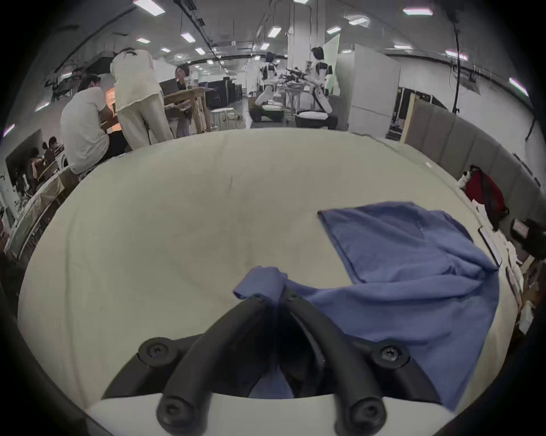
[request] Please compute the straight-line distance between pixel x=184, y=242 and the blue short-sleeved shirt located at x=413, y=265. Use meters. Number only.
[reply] 0.320
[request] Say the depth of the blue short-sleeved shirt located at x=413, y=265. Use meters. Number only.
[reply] 0.163
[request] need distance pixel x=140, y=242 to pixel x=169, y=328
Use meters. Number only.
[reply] 0.144
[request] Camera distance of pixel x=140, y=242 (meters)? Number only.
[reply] 0.193
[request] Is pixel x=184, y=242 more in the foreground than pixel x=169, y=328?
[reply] no
